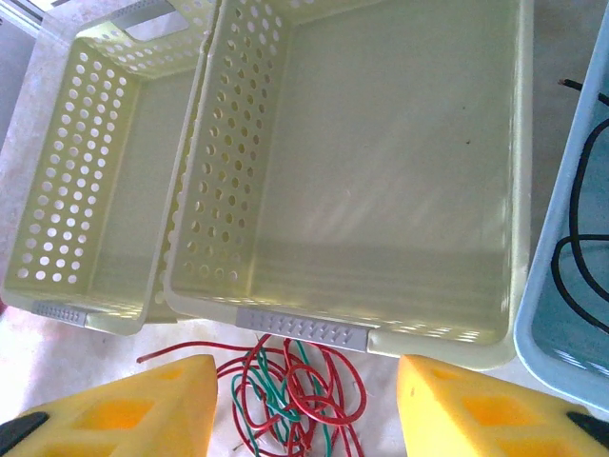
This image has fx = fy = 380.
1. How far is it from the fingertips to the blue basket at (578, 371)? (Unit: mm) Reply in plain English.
Around 111 millimeters, I'd say.
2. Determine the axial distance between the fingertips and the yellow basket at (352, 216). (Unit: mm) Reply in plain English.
Estimated 193 millimeters.
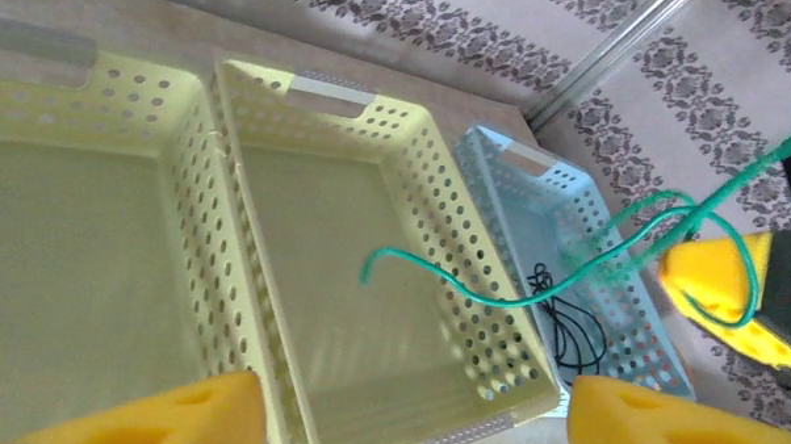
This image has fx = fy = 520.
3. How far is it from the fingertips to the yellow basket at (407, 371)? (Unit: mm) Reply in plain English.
Around 325 millimeters, I'd say.
